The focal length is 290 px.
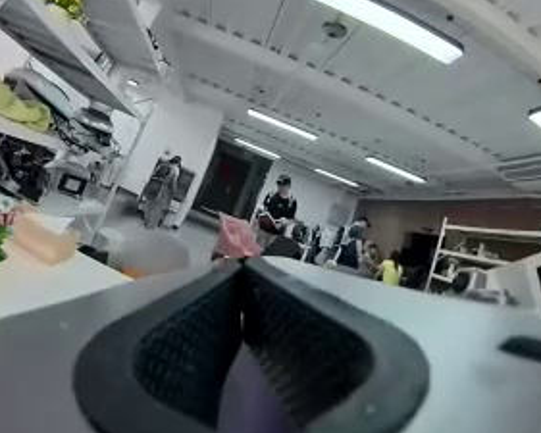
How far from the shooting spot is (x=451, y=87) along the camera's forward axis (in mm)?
2635

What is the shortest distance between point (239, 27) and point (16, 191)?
2769 millimetres

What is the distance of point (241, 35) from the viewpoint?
293.1cm

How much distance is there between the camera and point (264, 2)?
223.7 centimetres

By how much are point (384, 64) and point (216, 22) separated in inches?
77.01

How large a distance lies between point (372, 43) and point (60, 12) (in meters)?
2.59

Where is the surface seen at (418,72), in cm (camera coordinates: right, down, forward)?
(156.3, -136.8, 259.0)

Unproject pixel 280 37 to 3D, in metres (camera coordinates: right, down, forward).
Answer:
(0.145, -1.908, 2.747)

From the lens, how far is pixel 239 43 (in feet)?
9.83

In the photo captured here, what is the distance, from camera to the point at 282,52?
10.042ft

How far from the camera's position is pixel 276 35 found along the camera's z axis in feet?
9.01

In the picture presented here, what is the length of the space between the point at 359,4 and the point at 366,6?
53mm

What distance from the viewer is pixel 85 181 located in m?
2.05

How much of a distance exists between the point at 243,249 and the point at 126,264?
2494 millimetres

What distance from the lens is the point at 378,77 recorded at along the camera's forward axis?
2.95 metres

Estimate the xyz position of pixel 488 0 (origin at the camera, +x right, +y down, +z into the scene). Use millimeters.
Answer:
(1592, -1339, 1428)

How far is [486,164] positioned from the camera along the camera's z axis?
12.701 ft

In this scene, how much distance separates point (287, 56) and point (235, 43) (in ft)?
2.16
